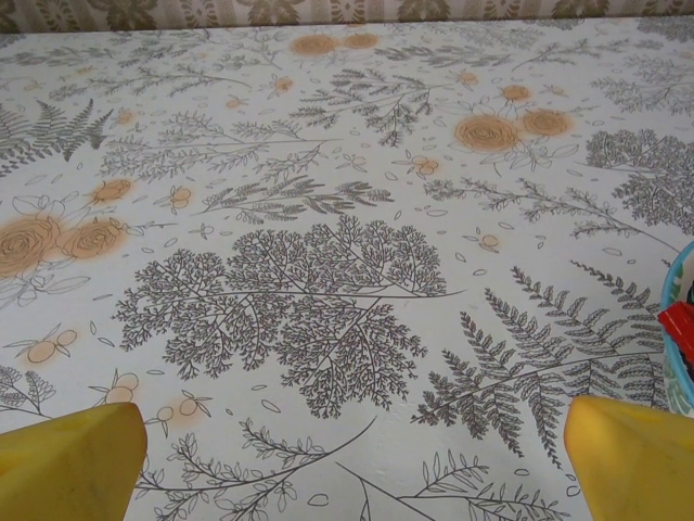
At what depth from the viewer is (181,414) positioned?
167mm

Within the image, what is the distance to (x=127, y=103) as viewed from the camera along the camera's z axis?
316mm

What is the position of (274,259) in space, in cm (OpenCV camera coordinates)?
(-3.8, 0.0, 21.4)

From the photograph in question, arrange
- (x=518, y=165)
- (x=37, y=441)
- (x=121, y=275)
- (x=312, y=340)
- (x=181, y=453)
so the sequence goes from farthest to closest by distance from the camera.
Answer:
1. (x=518, y=165)
2. (x=121, y=275)
3. (x=312, y=340)
4. (x=181, y=453)
5. (x=37, y=441)

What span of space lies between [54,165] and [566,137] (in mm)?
330

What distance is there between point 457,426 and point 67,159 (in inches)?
11.25

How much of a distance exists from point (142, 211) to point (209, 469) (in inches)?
6.00

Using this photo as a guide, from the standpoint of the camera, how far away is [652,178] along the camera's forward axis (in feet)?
0.787

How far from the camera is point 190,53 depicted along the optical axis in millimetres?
364

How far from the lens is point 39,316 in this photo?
0.199 m

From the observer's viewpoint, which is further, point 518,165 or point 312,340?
point 518,165

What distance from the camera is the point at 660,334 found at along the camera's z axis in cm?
17.9

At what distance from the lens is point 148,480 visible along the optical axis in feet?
0.499

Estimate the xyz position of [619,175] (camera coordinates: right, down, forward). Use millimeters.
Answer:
(156, -49, 242)

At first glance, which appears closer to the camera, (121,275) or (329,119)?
(121,275)

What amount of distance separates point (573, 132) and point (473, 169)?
0.078 meters

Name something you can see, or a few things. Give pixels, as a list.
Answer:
- bowl [680, 392]

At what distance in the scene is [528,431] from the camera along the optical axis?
0.157m
